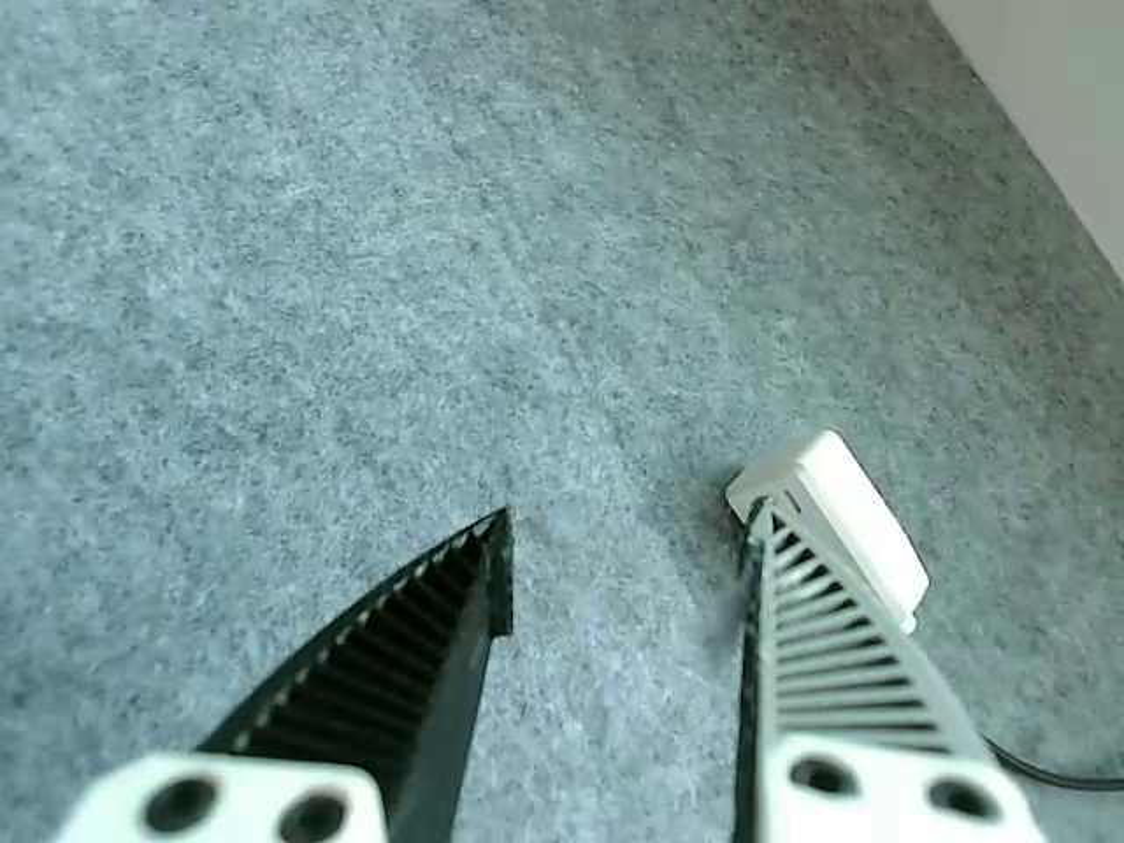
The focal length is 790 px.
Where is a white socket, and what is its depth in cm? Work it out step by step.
Location: (835, 517)
Edge pixels: (761, 458), (926, 571)
Size in pixels = √((926 − 761)² + (571 − 458)²) = 200 px
Real size ≈ 5.0 cm
Depth = focal length × real size / size in pixels = 790 × 5.0 / 200 = 19.8 cm
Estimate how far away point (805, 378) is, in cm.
25.6
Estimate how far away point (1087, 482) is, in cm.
29.1
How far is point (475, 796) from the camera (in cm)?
16.4
